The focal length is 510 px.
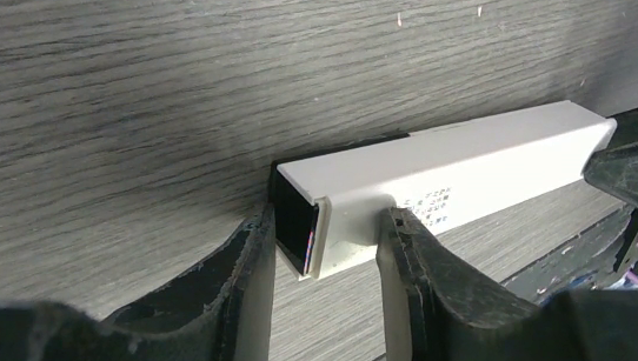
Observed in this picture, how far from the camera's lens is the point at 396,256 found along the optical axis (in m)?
0.112

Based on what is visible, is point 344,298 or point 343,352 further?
point 343,352

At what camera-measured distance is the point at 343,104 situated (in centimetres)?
14.8

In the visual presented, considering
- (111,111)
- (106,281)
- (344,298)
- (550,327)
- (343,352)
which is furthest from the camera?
(343,352)

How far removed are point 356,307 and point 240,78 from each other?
127 mm

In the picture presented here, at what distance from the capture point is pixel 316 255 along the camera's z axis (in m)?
0.141

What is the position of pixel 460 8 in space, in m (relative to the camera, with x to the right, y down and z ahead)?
(0.044, -0.053, 0.153)

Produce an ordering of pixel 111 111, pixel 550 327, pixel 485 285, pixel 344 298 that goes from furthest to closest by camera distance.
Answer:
pixel 344 298 > pixel 111 111 > pixel 485 285 > pixel 550 327

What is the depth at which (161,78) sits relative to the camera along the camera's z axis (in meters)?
0.113

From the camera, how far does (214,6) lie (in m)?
0.110

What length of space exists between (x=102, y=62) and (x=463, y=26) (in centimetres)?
10.8

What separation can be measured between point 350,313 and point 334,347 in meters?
0.019

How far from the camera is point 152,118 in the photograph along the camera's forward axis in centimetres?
11.7

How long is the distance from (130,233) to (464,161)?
0.099 m

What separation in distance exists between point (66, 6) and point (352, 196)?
3.09 inches

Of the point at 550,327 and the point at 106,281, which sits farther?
the point at 106,281

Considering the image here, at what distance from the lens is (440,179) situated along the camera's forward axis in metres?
0.155

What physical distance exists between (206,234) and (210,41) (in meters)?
0.057

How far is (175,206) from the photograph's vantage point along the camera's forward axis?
135mm

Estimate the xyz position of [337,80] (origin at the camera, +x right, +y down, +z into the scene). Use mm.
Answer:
(5, -28, 141)

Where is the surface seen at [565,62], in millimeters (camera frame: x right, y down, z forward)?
(104, -50, 206)

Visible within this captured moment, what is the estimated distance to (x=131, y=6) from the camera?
0.101m

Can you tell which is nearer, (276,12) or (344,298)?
(276,12)
